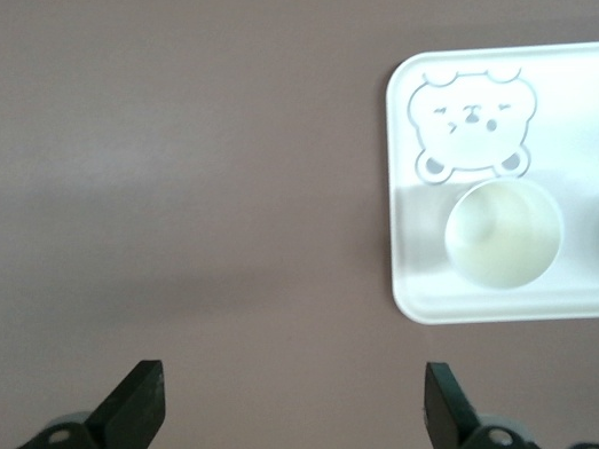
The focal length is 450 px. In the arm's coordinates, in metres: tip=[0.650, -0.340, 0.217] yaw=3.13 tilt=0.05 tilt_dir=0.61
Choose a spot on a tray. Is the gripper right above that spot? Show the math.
Tray: pixel (593, 88)
Going straight down, the gripper lands at: (321, 259)
Gap right in the image ≈ 0.221 m
Gap up in the image ≈ 0.137 m
Image right, in the arm's axes = (cos(yaw), sin(yaw)) = (cos(3.13), sin(3.13)) = (-1.000, 0.012)
Image up, in the arm's axes = (-sin(yaw), cos(yaw)) = (-0.012, -1.000)
Move = gap right · image right + gap up · image up = 0.221 · (-1.000, 0.012) + 0.137 · (-0.012, -1.000) = (-0.223, -0.134) m
New position = tip + move = (0.650, -0.340) + (-0.223, -0.134) = (0.427, -0.474) m
Distance to move = √((-0.223)² + (-0.134)²) = 0.260 m
Lined up (within 0.02 m)? 0.260 ≥ 0.02, so no
